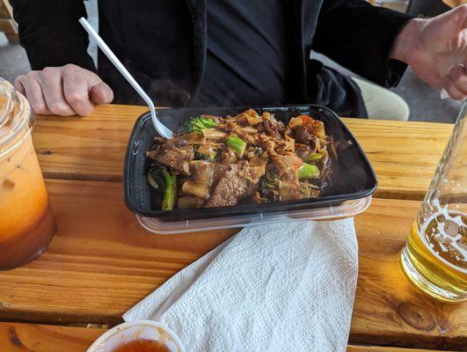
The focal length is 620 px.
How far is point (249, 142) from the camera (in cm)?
57.2
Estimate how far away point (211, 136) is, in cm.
57.8
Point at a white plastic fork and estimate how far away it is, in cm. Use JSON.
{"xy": [127, 77], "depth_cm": 55.4}
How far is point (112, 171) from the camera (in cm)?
57.2
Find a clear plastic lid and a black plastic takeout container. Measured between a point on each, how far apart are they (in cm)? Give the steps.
Clear plastic lid: at (256, 218), depth ≈ 50.3 cm
Black plastic takeout container: at (339, 191), depth ≈ 54.0 cm
Offset across the image ≈ 7.7 cm
Depth offset = 54.0 − 50.3 = 3.7 cm
Distance = √(offset across the image² + depth offset²) = √(7.7² + 3.7²) = 8.5 cm
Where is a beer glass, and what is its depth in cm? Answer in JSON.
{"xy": [443, 224], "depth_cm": 47.0}
